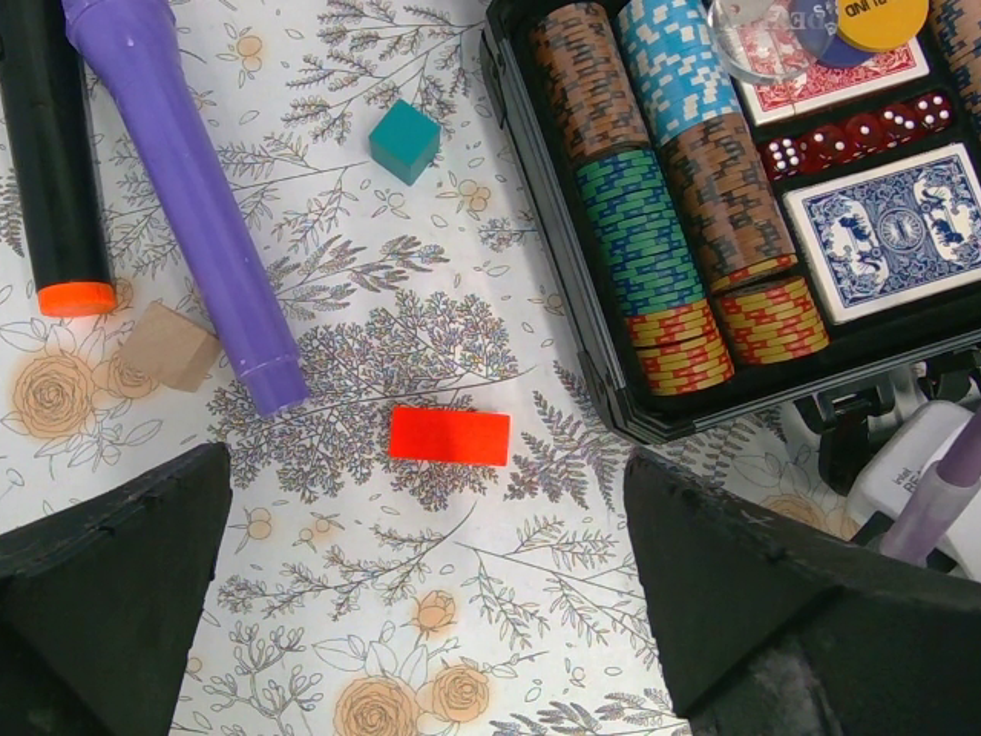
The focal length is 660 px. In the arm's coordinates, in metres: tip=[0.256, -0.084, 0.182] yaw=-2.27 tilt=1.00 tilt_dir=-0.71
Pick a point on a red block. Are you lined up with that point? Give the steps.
Red block: at (439, 436)
Where the gripper would land if it went straight down: (420, 460)
Error right in the image ≈ 0.009 m
Error up in the image ≈ 0.011 m
Image right, in the arm's axes = (cos(yaw), sin(yaw)) = (cos(-2.27), sin(-2.27)) = (-0.644, -0.765)
Image up, in the arm's axes = (-sin(yaw), cos(yaw)) = (0.765, -0.644)
Move = error right · image right + error up · image up = 0.009 · (-0.644, -0.765) + 0.011 · (0.765, -0.644) = (0.003, -0.014) m
Goal = tip + move = (0.256, -0.084) + (0.003, -0.014) = (0.259, -0.098) m
Distance to move = √(0.003² + (-0.014)²) = 0.014 m
Lined up (within 0.02 m)? 0.014 < 0.02, so yes
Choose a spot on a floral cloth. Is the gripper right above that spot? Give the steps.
Floral cloth: at (425, 598)
Where the gripper would land if it went straight down: (420, 460)
Error right in the image ≈ 0.002 m
Error up in the image ≈ -0.066 m
Image right, in the arm's axes = (cos(yaw), sin(yaw)) = (cos(-2.27), sin(-2.27)) = (-0.644, -0.765)
Image up, in the arm's axes = (-sin(yaw), cos(yaw)) = (0.765, -0.644)
Move = error right · image right + error up · image up = 0.002 · (-0.644, -0.765) + (-0.066) · (0.765, -0.644) = (-0.052, 0.041) m
Goal = tip + move = (0.256, -0.084) + (-0.052, 0.041) = (0.204, -0.043) m
Distance to move = √((-0.052)² + 0.041²) = 0.066 m
Lined up (within 0.02 m)? 0.066 ≥ 0.02, so no
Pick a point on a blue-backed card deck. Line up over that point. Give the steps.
Blue-backed card deck: at (898, 236)
Where the gripper would land if it went straight down: (420, 460)
Error right in the image ≈ 0.225 m
Error up in the image ≈ 0.103 m
Image right, in the arm's axes = (cos(yaw), sin(yaw)) = (cos(-2.27), sin(-2.27)) = (-0.644, -0.765)
Image up, in the arm's axes = (-sin(yaw), cos(yaw)) = (0.765, -0.644)
Move = error right · image right + error up · image up = 0.225 · (-0.644, -0.765) + 0.103 · (0.765, -0.644) = (-0.066, -0.238) m
Goal = tip + move = (0.256, -0.084) + (-0.066, -0.238) = (0.190, -0.322) m
Distance to move = √((-0.066)² + (-0.238)²) = 0.247 m
Lined up already (within 0.02 m)? 0.247 ≥ 0.02, so no
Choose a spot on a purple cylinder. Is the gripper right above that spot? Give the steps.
Purple cylinder: at (118, 29)
Where the gripper would land if it went straight down: (420, 460)
Error right in the image ≈ -0.137 m
Error up in the image ≈ 0.193 m
Image right, in the arm's axes = (cos(yaw), sin(yaw)) = (cos(-2.27), sin(-2.27)) = (-0.644, -0.765)
Image up, in the arm's axes = (-sin(yaw), cos(yaw)) = (0.765, -0.644)
Move = error right · image right + error up · image up = -0.137 · (-0.644, -0.765) + 0.193 · (0.765, -0.644) = (0.236, -0.019) m
Goal = tip + move = (0.256, -0.084) + (0.236, -0.019) = (0.492, -0.103) m
Distance to move = √(0.236² + (-0.019)²) = 0.237 m
Lined up (within 0.02 m)? 0.237 ≥ 0.02, so no
